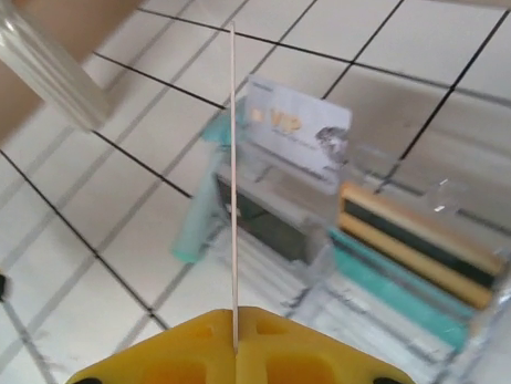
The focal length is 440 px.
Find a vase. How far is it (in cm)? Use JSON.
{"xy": [17, 40], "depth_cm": 44.5}
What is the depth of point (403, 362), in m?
0.270
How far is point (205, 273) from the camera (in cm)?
36.7
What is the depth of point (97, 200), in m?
0.476
